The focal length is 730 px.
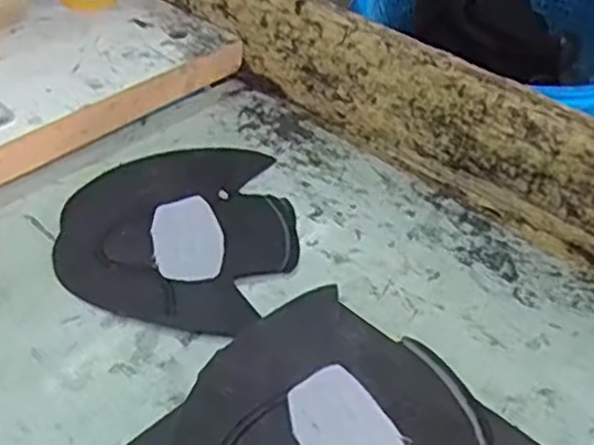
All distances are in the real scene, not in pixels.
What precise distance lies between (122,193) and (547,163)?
1.141ft

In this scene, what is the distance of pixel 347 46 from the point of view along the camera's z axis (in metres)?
0.674

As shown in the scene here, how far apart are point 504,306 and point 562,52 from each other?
0.989 m

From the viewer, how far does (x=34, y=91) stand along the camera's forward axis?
657 mm

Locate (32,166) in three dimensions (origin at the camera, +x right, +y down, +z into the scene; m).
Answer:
(-0.231, -0.049, 0.631)

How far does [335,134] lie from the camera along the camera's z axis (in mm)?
724

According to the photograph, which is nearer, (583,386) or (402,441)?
(402,441)

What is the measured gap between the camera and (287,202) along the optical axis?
24.99 inches

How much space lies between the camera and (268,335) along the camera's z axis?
470mm

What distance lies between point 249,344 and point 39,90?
346mm

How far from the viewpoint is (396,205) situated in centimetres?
64.1

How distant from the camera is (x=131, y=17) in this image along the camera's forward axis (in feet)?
2.592

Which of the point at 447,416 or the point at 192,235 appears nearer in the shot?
the point at 447,416

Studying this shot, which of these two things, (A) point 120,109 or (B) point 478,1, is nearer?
(A) point 120,109

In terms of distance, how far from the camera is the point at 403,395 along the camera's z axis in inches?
17.56

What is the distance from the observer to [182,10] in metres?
0.815

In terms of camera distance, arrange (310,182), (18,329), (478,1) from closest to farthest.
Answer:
(18,329), (310,182), (478,1)

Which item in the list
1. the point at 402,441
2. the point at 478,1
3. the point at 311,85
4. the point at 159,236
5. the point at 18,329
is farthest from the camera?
the point at 478,1

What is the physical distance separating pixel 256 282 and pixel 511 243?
0.720ft

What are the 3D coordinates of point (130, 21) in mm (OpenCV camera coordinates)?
(-179, -217, 782)

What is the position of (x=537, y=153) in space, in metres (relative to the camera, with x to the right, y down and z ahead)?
(0.192, -0.055, 0.591)

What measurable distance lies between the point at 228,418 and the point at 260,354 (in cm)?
4.9

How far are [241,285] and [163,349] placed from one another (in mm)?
81
